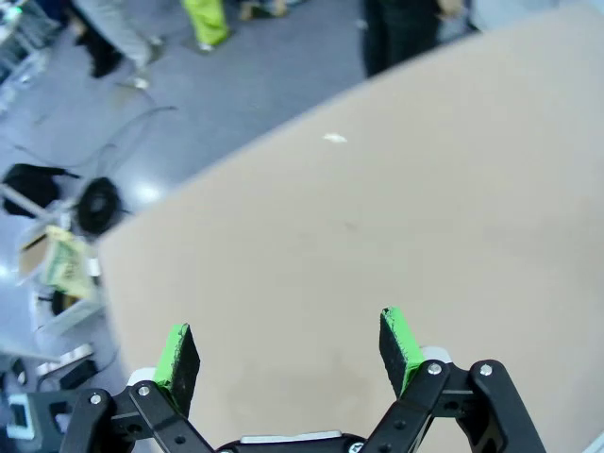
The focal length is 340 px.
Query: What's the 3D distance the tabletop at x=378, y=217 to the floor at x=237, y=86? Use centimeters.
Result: 183.3 centimeters.
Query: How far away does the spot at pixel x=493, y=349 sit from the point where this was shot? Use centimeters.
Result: 33.9 centimeters.
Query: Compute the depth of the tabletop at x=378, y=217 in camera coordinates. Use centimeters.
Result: 42.8 centimeters.
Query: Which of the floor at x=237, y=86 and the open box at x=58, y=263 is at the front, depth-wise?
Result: The open box.
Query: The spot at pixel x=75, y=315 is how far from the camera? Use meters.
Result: 1.542 meters.
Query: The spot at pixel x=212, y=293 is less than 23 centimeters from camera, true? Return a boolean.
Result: False
